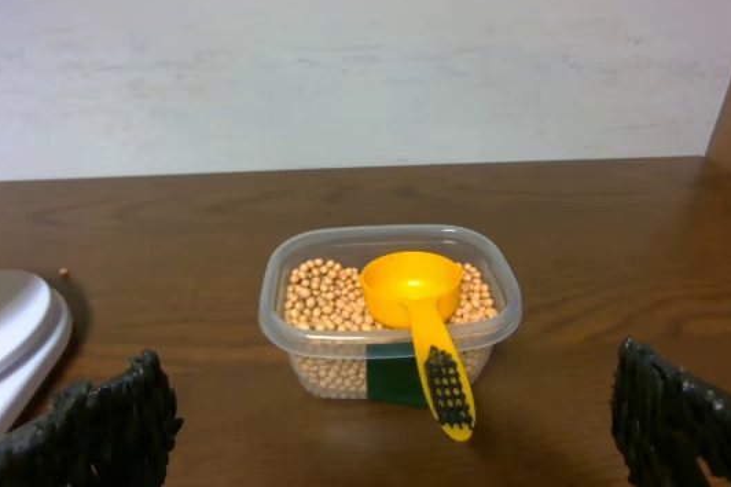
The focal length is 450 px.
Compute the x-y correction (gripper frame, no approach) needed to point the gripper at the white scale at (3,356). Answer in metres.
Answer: Left by 0.240 m, down by 0.113 m
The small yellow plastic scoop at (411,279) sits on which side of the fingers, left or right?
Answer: Right
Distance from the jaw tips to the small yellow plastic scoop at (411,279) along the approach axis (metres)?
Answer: 0.196 m
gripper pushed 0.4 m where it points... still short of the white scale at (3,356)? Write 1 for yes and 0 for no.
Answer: 0
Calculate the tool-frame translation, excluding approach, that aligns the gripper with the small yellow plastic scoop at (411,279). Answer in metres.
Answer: Right by 0.019 m, down by 0.083 m
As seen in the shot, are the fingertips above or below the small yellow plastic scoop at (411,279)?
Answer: Below
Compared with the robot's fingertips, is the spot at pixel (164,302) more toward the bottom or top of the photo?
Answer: Top
